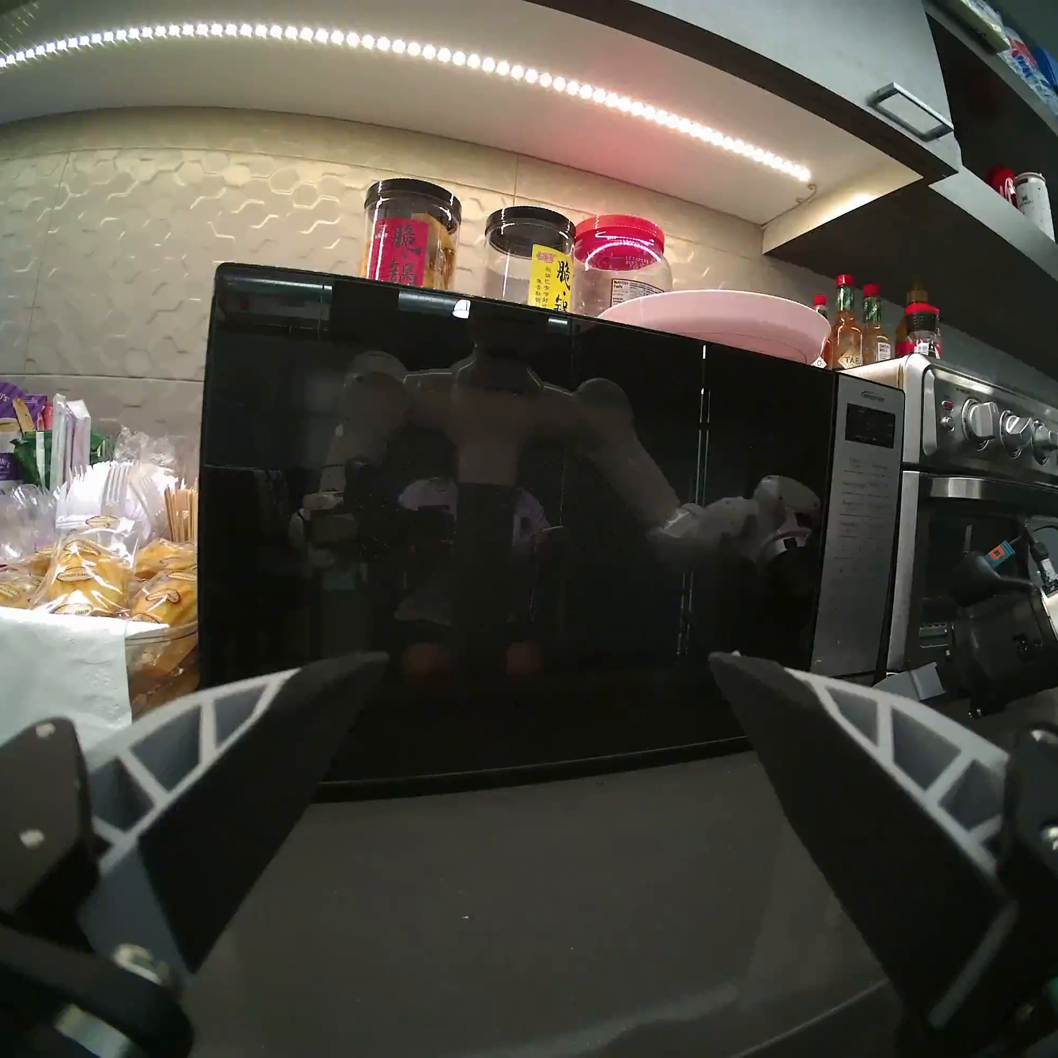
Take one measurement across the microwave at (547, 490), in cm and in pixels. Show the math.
Actual span: about 29.1 cm
Opposite edges: (523, 774), (562, 313)
Span in pixels = sqrt((562 - 523)^2 + (774 - 313)^2) = 463 px
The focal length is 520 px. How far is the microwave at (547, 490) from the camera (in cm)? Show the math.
Depth = focal length * actual span / span in pixels = 520 * 29.1 / 463 = 32.7 cm
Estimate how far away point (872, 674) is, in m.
0.433
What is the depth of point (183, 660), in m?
0.287
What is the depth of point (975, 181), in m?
0.570
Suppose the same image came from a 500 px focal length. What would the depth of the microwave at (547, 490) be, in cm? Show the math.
Depth = focal length * actual span / span in pixels = 500 * 29.1 / 463 = 31.4 cm
